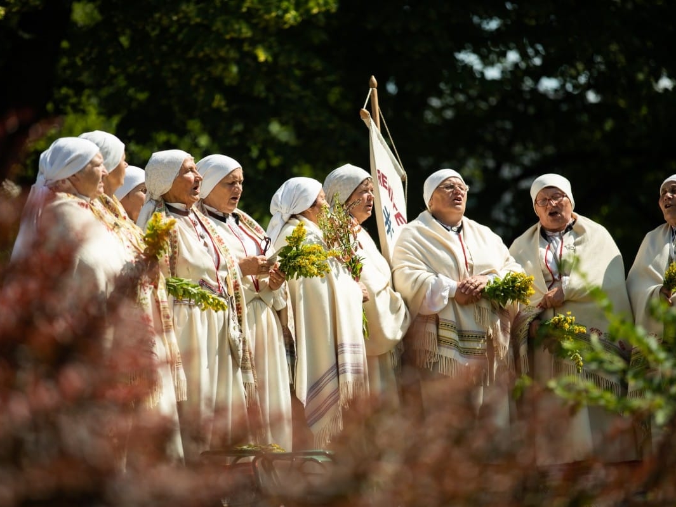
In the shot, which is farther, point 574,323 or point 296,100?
point 296,100

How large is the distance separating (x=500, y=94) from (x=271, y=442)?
17461mm

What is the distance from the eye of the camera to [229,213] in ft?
48.6

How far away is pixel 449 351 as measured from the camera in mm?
15651

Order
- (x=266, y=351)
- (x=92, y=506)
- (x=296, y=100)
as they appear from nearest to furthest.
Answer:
(x=92, y=506), (x=266, y=351), (x=296, y=100)

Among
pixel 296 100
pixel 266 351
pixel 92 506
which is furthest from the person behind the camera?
pixel 296 100

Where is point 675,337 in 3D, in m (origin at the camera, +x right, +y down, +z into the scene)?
(1.17, 0.29, 7.92)

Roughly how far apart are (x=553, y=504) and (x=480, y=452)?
0.31 metres

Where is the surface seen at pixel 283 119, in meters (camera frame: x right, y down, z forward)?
(-0.66, -1.61, 27.36)

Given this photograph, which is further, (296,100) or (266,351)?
(296,100)

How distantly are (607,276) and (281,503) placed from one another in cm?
1071

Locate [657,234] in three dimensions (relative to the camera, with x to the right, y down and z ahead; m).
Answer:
(2.34, -0.14, 16.66)

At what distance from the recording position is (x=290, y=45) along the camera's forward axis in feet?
88.1

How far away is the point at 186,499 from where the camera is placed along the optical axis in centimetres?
554

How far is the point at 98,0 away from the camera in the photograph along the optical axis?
27945 mm

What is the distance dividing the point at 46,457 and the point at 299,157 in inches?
893

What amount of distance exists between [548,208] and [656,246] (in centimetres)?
85

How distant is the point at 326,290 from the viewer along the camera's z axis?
49.9ft

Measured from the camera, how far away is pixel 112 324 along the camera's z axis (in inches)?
238

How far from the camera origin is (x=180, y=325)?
522 inches

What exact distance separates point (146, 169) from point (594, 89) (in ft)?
61.1

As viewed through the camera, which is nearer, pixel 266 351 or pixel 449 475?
pixel 449 475

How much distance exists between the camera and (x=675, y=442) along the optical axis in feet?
21.9
